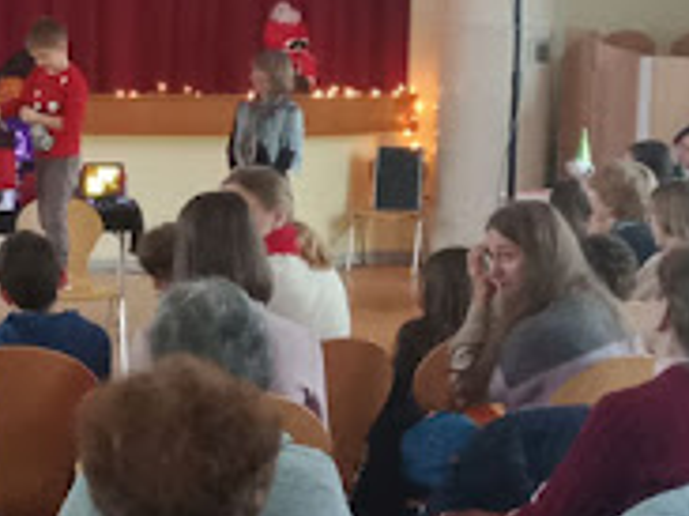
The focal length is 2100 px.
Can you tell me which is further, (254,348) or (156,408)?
(254,348)

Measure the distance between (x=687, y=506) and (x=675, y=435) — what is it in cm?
33

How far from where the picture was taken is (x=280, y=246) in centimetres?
597

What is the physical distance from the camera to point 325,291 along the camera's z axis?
5678mm

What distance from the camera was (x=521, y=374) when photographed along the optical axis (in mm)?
4555

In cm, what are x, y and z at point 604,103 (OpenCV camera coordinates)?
(162, -97, 1380)

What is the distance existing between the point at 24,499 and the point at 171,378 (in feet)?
7.34

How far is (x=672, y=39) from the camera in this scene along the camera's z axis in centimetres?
1474

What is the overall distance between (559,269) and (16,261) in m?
1.38

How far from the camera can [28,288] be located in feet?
17.0

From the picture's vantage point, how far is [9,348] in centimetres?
454

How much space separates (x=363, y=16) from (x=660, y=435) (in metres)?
11.7

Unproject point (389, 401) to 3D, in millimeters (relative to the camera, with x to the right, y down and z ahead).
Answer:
(107, 347, 5159)

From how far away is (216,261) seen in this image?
15.9 ft

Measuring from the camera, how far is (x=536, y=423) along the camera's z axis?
399 cm

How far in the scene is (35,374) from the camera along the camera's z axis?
457 cm

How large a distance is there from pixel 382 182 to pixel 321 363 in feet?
27.1

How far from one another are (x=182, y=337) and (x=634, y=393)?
2.46 feet

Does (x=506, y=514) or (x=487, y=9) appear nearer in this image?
(x=506, y=514)

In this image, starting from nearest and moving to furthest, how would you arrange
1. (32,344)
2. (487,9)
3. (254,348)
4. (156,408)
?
1. (156,408)
2. (254,348)
3. (32,344)
4. (487,9)

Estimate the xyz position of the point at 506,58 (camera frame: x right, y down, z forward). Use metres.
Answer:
(1.03, -1.29, 14.04)

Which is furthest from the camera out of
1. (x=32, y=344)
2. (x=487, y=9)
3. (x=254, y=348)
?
(x=487, y=9)

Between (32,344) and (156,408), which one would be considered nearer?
(156,408)
